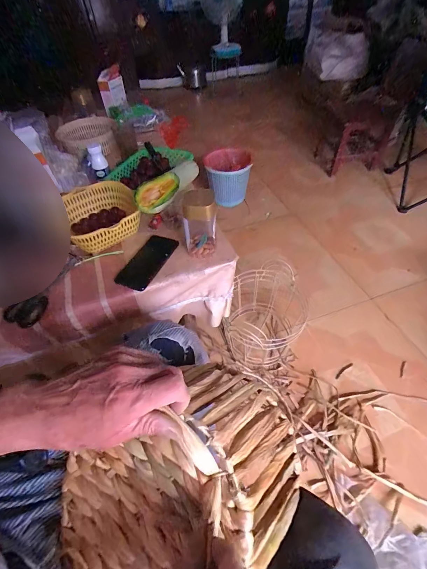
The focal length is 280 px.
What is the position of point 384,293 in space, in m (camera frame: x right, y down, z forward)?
(0.649, 0.034, 1.059)

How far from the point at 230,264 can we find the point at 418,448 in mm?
707

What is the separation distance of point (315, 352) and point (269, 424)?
2.127 feet

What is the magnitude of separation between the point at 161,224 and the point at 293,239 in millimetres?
772

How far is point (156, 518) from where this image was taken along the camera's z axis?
27.8 centimetres

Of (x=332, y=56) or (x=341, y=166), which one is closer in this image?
(x=341, y=166)

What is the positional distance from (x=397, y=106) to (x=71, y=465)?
202.2cm

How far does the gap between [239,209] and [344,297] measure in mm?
699

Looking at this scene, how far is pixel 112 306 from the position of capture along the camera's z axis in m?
0.577

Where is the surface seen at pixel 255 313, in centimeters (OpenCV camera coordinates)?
(15.4, 10.5, 103.2)

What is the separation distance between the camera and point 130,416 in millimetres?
235

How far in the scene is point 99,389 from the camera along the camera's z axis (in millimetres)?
244

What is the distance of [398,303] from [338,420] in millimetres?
519

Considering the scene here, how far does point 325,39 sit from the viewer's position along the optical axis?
1.836 m

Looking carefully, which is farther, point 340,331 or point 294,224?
point 294,224

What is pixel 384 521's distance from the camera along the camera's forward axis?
643 millimetres

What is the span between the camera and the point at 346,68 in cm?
196.1

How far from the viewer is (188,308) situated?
710mm

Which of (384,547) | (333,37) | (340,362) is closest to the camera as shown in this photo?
(384,547)

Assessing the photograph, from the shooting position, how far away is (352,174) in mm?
1673

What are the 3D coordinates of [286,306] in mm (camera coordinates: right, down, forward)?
(259, 79, 998)

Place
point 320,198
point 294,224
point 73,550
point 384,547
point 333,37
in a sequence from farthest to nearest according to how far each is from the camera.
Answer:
point 333,37
point 320,198
point 294,224
point 384,547
point 73,550

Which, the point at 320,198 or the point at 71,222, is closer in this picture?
the point at 71,222
